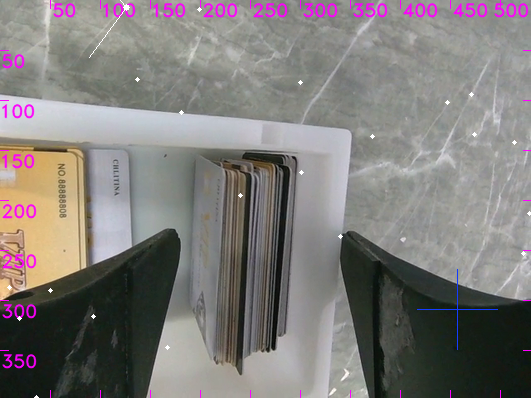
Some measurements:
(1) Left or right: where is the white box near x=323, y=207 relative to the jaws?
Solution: right
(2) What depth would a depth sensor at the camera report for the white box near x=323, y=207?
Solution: approximately 5.2 inches
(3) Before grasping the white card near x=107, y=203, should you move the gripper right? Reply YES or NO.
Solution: NO
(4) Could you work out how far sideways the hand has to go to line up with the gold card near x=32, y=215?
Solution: 4.1 inches to the left
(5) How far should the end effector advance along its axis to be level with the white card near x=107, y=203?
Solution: approximately 0.8 inches
